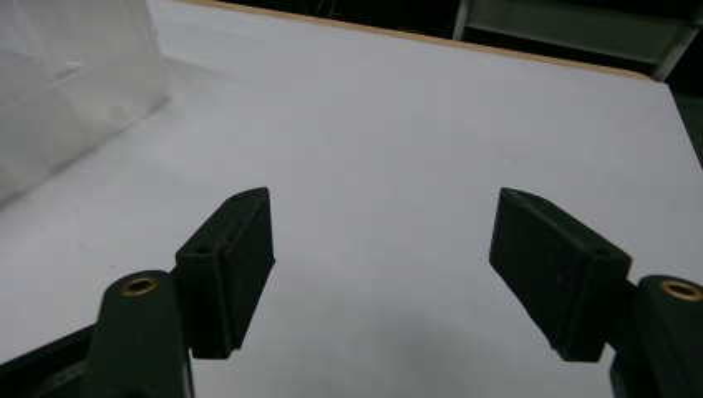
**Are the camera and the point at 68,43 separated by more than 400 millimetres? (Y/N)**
N

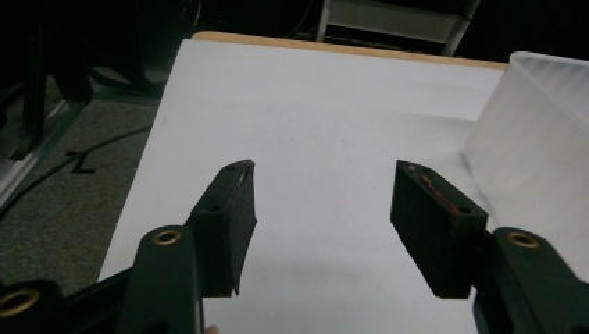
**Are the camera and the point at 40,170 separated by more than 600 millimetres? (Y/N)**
Y

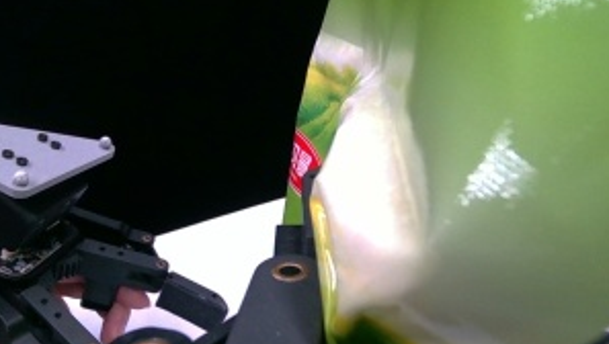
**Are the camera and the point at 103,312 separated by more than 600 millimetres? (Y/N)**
N

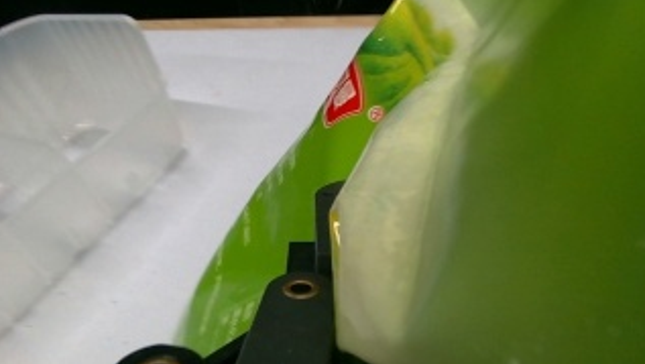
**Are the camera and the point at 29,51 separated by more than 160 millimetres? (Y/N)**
Y

